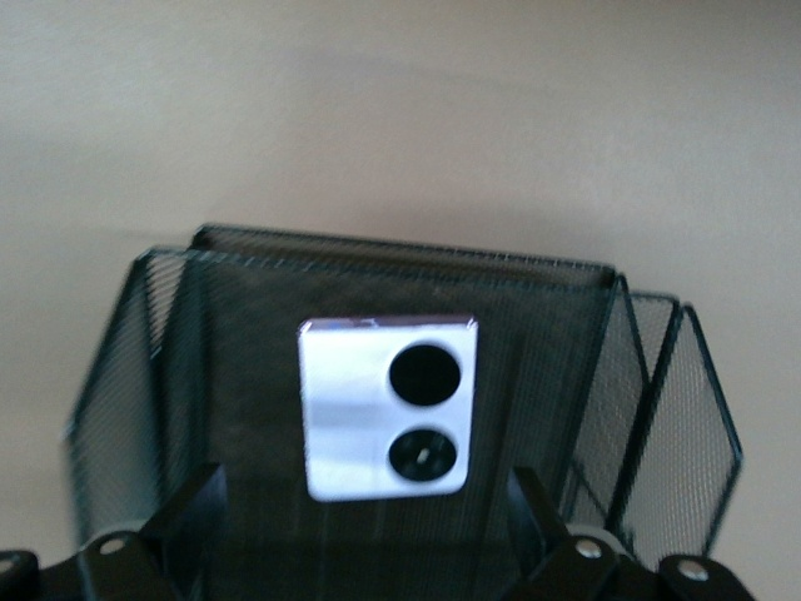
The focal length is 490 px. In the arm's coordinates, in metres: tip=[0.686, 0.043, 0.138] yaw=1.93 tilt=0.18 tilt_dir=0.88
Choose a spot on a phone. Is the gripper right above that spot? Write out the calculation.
Phone: at (389, 406)
Spot straight below the gripper: (367, 413)
Gap right in the image ≈ 0.010 m
Gap up in the image ≈ 0.004 m
Image right, in the arm's axes = (cos(yaw), sin(yaw)) = (cos(1.93), sin(1.93)) = (-0.352, 0.936)
Image up, in the arm's axes = (-sin(yaw), cos(yaw)) = (-0.936, -0.352)
Move = gap right × image right + gap up × image up = 0.010 × (-0.352, 0.936) + 0.004 × (-0.936, -0.352) = (-0.007, 0.008) m
New position = tip + move = (0.686, 0.043) + (-0.007, 0.008) = (0.679, 0.051) m
Length of the move = √((-0.007)² + 0.008²) = 0.011 m
Lined up (within 0.02 m)? 0.011 < 0.02, so yes
